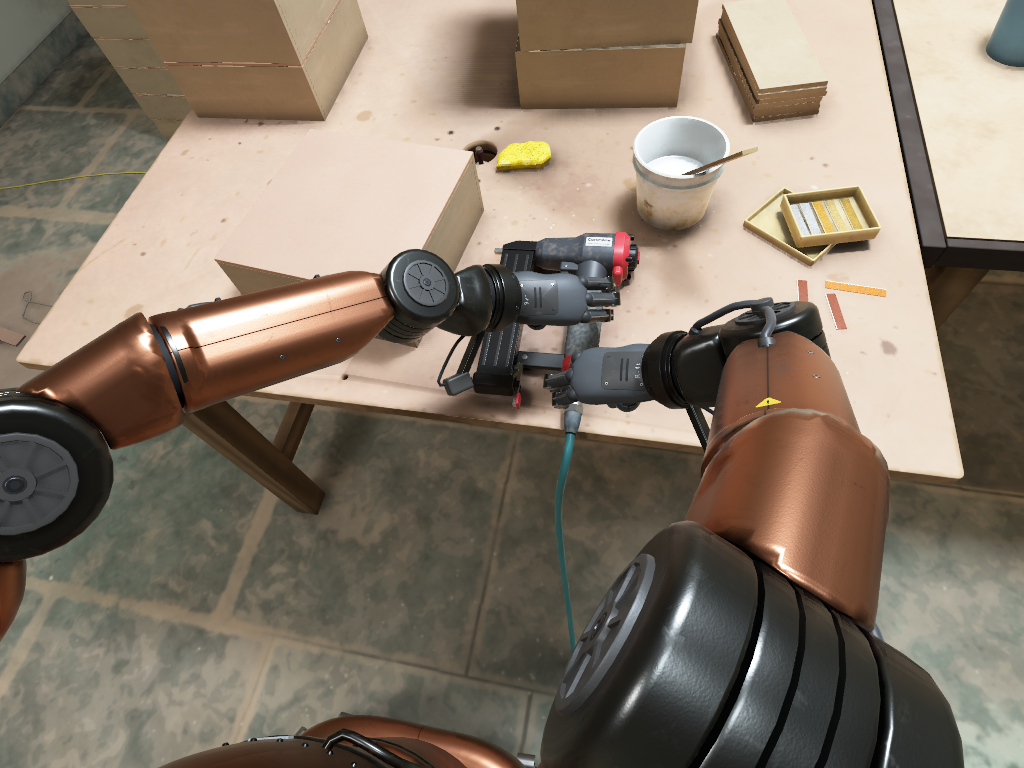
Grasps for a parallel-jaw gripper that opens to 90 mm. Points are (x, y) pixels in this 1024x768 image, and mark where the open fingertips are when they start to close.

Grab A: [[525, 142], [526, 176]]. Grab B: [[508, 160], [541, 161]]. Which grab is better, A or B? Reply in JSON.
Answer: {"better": "A", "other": "too_narrow"}

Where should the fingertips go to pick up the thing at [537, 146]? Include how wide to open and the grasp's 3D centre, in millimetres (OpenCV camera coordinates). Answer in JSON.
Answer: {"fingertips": [[495, 161], [554, 160]], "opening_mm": 90, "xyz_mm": [20, -340, 902]}

